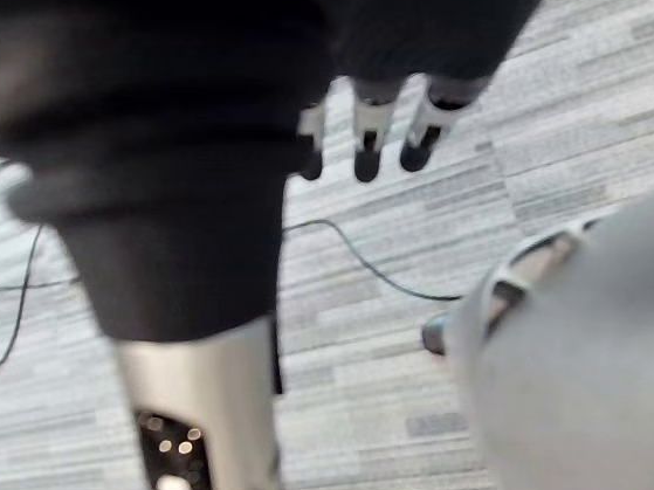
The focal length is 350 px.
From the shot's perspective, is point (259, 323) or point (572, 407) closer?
point (259, 323)

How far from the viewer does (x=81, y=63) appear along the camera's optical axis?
0.139 feet

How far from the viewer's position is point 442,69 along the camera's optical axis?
7.6 cm

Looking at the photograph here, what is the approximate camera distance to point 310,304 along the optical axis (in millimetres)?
621

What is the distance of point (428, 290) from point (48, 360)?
0.846 meters

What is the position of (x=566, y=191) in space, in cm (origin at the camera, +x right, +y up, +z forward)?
(35.6, 8.0, 54.7)

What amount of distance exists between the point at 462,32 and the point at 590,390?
0.159m

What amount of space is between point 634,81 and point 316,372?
2.191 ft

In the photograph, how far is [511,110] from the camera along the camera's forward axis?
1.917ft

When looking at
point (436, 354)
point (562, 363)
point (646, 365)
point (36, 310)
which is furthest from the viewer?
point (36, 310)

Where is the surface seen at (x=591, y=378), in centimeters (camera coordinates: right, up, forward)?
(11.3, -5.7, 15.4)

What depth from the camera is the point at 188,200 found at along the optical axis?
4.9cm

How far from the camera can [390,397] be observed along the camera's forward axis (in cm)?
56.4

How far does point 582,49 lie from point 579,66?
28mm

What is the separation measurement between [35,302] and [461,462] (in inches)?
37.57

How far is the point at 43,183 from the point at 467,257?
0.579 meters

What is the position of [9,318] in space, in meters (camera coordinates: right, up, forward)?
(-0.778, -0.180, 0.816)

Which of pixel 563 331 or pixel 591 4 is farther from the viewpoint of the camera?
pixel 591 4

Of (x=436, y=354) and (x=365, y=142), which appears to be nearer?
(x=365, y=142)

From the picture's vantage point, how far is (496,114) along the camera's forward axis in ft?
1.932

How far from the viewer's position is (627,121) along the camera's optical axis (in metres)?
0.544

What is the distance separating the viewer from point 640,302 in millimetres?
146

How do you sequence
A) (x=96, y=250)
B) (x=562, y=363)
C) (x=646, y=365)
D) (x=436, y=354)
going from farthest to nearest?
(x=436, y=354)
(x=562, y=363)
(x=646, y=365)
(x=96, y=250)
